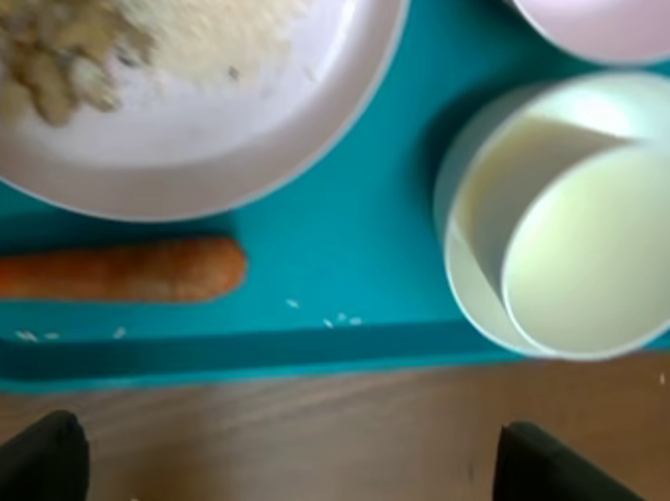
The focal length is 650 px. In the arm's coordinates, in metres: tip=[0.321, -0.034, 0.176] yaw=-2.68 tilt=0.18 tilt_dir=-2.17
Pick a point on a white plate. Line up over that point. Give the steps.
White plate: pixel (169, 159)
Where the gripper would land: (222, 144)
Error right in the picture: about -0.021 m
Error up in the picture: about -0.005 m
Picture right, in the arm's axes = (cos(yaw), sin(yaw)) = (cos(-2.68), sin(-2.68)) = (-0.895, -0.445)
Picture up, in the arm's axes = (-sin(yaw), cos(yaw)) = (0.445, -0.895)
Move = error right * picture right + error up * picture up = -0.021 * (-0.895, -0.445) + (-0.005) * (0.445, -0.895) = (0.017, 0.014) m
Goal = tip + move = (0.321, -0.034) + (0.017, 0.014) = (0.338, -0.020) m
Length of the move = sqrt(0.017^2 + 0.014^2) = 0.022 m
Lined up already (within 0.02 m)? 0.022 >= 0.02, so no
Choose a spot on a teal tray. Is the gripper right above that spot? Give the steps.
Teal tray: pixel (337, 238)
Where the gripper would land: (222, 144)
Error right in the picture: about 0.050 m
Error up in the picture: about -0.045 m
Picture right, in the arm's axes = (cos(yaw), sin(yaw)) = (cos(-2.68), sin(-2.68)) = (-0.895, -0.445)
Picture up, in the arm's axes = (-sin(yaw), cos(yaw)) = (0.445, -0.895)
Move = error right * picture right + error up * picture up = 0.050 * (-0.895, -0.445) + (-0.045) * (0.445, -0.895) = (-0.065, 0.018) m
Goal = tip + move = (0.321, -0.034) + (-0.065, 0.018) = (0.256, -0.016) m
Length of the move = sqrt((-0.065)^2 + 0.018^2) = 0.067 m
Lined up (within 0.02 m)? 0.067 >= 0.02, so no
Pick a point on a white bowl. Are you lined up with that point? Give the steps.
White bowl: pixel (633, 107)
Where the gripper would land: (222, 144)
Error right in the picture: about 0.147 m
Error up in the picture: about 0.021 m
Picture right, in the arm's axes = (cos(yaw), sin(yaw)) = (cos(-2.68), sin(-2.68)) = (-0.895, -0.445)
Picture up, in the arm's axes = (-sin(yaw), cos(yaw)) = (0.445, -0.895)
Move = error right * picture right + error up * picture up = 0.147 * (-0.895, -0.445) + 0.021 * (0.445, -0.895) = (-0.122, -0.084) m
Goal = tip + move = (0.321, -0.034) + (-0.122, -0.084) = (0.199, -0.118) m
Length of the move = sqrt((-0.122)^2 + (-0.084)^2) = 0.148 m
Lined up (within 0.02 m)? 0.148 >= 0.02, so no
